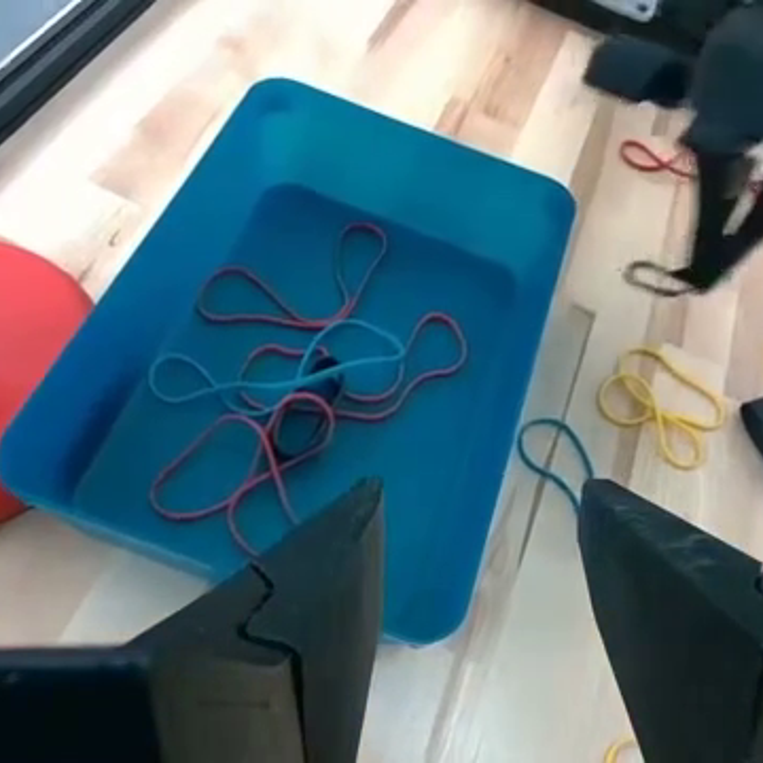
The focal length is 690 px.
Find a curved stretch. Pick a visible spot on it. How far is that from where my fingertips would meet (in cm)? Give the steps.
Where the fingertips would meet: at (487, 508), depth ≈ 11.0 cm
Curved stretch: at (312, 391), depth ≈ 35.3 cm
Forward = object depth - fingertip depth = 35.3 - 11.0 = 24.3 cm
Right of the fingertips ≈ -6.7 cm
Down from the fingertips ≈ -1.8 cm
Total distance = √(forward² + right² + down²) = √(24.3² + (-6.7)² + (-1.8)²) = 25.3 cm
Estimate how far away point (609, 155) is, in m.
0.497
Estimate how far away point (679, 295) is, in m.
0.445
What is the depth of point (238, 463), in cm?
33.6
